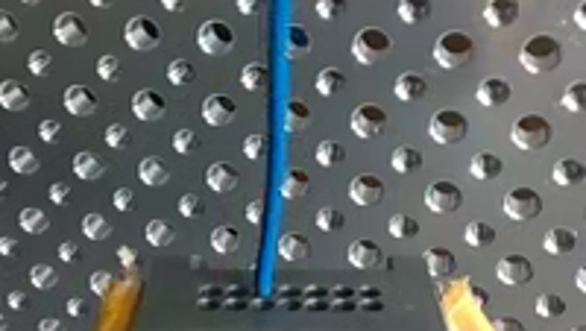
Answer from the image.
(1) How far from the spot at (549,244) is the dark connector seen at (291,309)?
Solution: About 13.6 cm
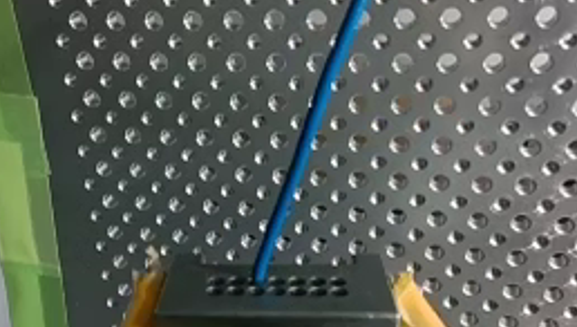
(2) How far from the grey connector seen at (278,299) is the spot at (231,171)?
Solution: About 24.3 cm
